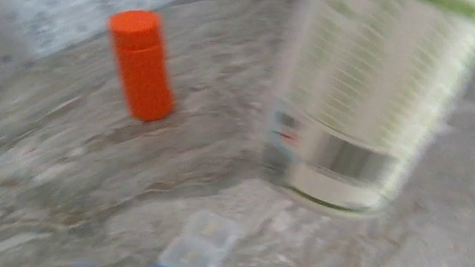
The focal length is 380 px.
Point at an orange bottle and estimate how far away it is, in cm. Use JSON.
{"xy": [135, 32], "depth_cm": 35.5}
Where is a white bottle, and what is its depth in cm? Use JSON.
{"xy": [409, 1], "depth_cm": 8.2}
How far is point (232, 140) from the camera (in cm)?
40.8
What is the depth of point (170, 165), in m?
0.376
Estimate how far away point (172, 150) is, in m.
0.392
